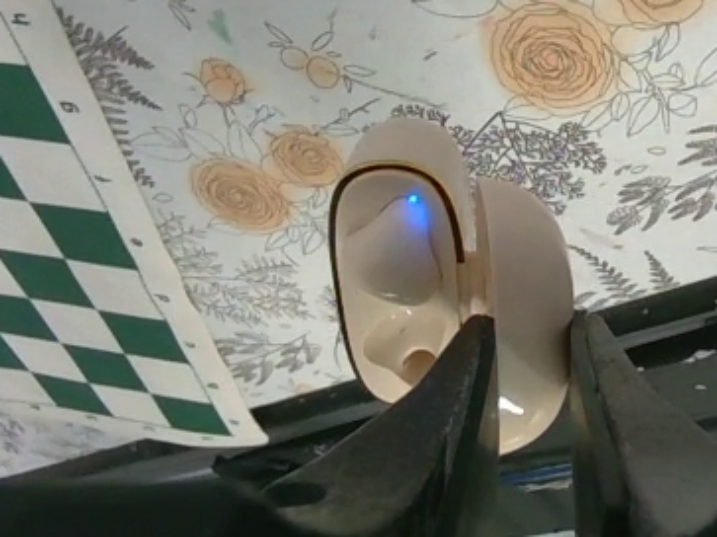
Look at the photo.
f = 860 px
**Give an estimate of the distance between the surface at <245, 316> and the surface at <206, 466>.**
around 7.4 inches

**Distance of the surface at <245, 316> from the lens?**
around 16.4 inches

**Can you see whether the surface at <265, 153> or the surface at <206, 466> is farther from the camera?**
the surface at <206, 466>

**At what distance from the camera does the surface at <178, 141> appear?**
around 13.2 inches

**distance from camera to the surface at <435, 214>?**
around 5.6 inches

**Kindly provide the distance between the surface at <178, 141> and the surface at <390, 18>.**
around 4.3 inches

**Give the depth of the surface at <160, 117> relative to the camera.**
around 12.9 inches

**how far apart the surface at <435, 214> and the surface at <160, 117>**
around 8.2 inches

